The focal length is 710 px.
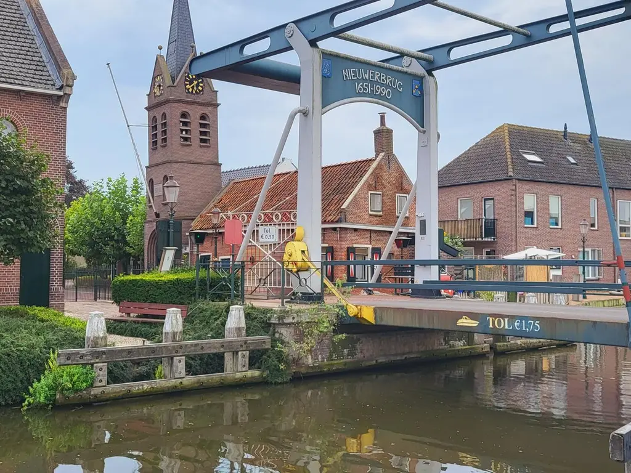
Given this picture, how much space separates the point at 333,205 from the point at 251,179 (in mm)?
7407

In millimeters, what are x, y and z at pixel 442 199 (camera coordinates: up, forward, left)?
(1878, 36156, -6486)

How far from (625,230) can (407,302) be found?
83.8 feet

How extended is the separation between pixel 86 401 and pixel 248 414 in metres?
2.71

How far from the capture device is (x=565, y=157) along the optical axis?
35688mm

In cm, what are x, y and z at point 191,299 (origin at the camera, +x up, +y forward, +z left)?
(-144, 1605, 281)

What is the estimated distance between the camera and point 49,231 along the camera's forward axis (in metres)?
14.7

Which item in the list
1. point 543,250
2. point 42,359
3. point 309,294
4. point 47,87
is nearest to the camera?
point 42,359

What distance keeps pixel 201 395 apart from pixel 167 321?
1480 mm

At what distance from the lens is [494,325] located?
39.2 feet

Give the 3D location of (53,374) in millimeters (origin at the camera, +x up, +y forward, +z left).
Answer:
(-2250, 11531, 4273)

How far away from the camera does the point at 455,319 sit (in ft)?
41.1

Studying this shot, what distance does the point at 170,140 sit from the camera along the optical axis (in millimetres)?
31531

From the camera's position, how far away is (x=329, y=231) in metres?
24.0

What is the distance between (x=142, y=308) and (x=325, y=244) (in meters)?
8.61

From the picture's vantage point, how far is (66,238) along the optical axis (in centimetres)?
4466

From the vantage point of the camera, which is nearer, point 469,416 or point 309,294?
point 469,416

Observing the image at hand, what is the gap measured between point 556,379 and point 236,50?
10487mm

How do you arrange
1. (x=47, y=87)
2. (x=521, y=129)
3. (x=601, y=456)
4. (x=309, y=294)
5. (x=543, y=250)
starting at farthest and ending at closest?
(x=521, y=129)
(x=543, y=250)
(x=47, y=87)
(x=309, y=294)
(x=601, y=456)

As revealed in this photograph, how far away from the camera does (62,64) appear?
18.1 metres

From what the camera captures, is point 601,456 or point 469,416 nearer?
point 601,456

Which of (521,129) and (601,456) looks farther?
(521,129)

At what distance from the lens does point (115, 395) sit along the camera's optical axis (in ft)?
39.5
